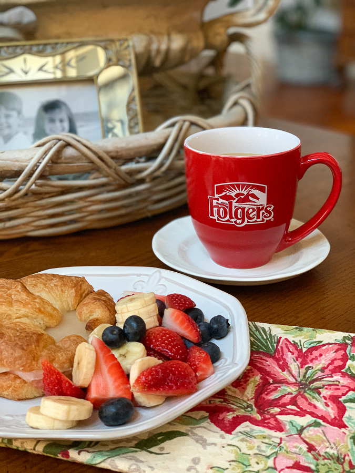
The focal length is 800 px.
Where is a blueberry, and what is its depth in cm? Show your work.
Location: (116, 411)
Edge pixels: (99, 417), (133, 406)
Span in pixels = √((133 − 99)² + (417 − 406)²) = 36 px
Actual span ≈ 2.1 cm
Depth = focal length × actual span / span in pixels = 800 × 2.1 / 36 = 46.7 cm
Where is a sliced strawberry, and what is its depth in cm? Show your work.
Location: (107, 377)
Edge pixels: (101, 340), (109, 398)
Span in pixels = √((109 − 101)² + (398 − 340)²) = 59 px
Actual span ≈ 3.6 cm
Depth = focal length × actual span / span in pixels = 800 × 3.6 / 59 = 48.8 cm
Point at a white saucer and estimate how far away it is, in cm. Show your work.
Location: (204, 269)
Edge pixels: (153, 250), (319, 263)
Span in pixels = √((319 − 153)² + (263 − 250)²) = 167 px
Actual span ≈ 13.7 cm
Depth = focal length × actual span / span in pixels = 800 × 13.7 / 167 = 65.6 cm
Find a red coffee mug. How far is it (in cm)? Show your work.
Location: (249, 192)
Edge pixels: (240, 267), (257, 127)
Span in pixels = √((257 − 240)² + (267 − 127)²) = 141 px
Actual span ≈ 11.2 cm
Depth = focal length × actual span / span in pixels = 800 × 11.2 / 141 = 63.5 cm
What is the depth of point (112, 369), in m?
0.495
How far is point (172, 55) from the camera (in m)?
0.878
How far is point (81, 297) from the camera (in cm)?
57.5
